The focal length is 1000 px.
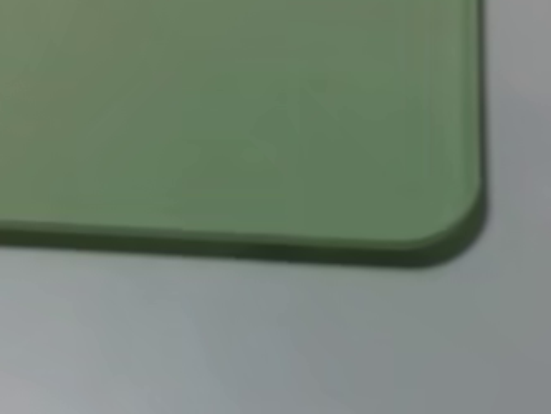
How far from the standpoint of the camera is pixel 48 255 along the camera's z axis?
1.336 feet

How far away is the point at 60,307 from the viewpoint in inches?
15.49

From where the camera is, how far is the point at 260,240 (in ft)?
1.329

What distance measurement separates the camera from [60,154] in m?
0.434

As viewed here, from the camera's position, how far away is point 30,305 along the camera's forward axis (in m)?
0.394

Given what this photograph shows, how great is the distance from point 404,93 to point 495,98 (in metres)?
0.040

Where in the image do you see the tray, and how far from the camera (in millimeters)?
(181, 58), 464 millimeters

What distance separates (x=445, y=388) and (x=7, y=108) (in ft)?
0.743

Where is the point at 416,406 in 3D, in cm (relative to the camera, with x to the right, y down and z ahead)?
(5.2, 7.3, 36.6)

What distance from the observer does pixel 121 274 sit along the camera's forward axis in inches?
15.81

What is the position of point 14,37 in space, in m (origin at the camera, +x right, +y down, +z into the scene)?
(-0.121, -0.078, 0.474)

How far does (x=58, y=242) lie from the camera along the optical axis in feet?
1.350

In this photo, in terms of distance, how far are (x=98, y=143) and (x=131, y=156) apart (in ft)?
0.054

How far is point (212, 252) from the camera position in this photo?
1.332 ft

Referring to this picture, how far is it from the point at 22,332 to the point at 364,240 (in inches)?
5.44
